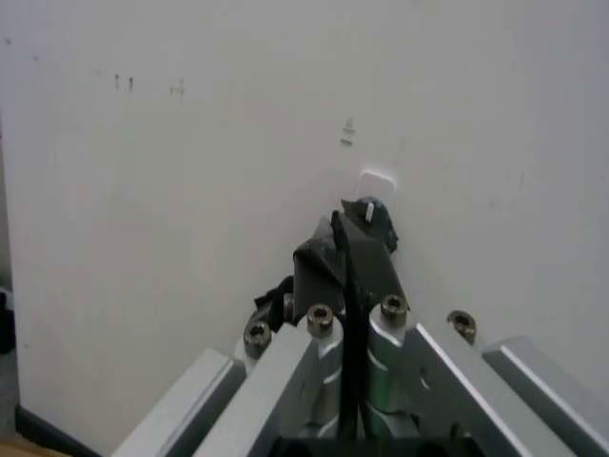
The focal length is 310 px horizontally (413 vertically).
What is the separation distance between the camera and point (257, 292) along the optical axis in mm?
510

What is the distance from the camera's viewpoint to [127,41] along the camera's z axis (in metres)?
0.513

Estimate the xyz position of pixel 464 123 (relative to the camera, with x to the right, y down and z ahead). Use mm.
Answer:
(202, -99, 383)

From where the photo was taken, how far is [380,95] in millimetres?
409

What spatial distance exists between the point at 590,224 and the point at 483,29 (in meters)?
0.210

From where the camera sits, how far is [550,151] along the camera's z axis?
14.17 inches

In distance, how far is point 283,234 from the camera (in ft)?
1.578

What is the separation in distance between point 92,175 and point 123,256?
0.127 metres

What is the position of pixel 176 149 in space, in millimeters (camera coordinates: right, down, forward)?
(-210, -101, 517)

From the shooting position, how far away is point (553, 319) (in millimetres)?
383

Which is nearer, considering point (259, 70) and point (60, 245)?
point (259, 70)

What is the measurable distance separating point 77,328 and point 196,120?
45.8cm

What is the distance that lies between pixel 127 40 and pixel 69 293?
1.367 feet

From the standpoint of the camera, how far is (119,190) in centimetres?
56.7

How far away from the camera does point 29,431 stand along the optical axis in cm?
75.6

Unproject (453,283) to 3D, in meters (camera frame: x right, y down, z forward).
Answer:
(0.203, 0.054, 0.414)

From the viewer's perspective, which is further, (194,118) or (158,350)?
(158,350)

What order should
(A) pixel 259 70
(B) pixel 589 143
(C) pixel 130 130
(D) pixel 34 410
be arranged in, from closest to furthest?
1. (B) pixel 589 143
2. (A) pixel 259 70
3. (C) pixel 130 130
4. (D) pixel 34 410

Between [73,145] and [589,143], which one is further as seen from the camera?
[73,145]

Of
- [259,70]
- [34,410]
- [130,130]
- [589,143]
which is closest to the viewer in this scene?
[589,143]

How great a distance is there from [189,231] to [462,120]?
1.421 ft

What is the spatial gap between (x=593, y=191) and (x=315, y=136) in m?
0.335

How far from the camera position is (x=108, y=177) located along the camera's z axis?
569 mm
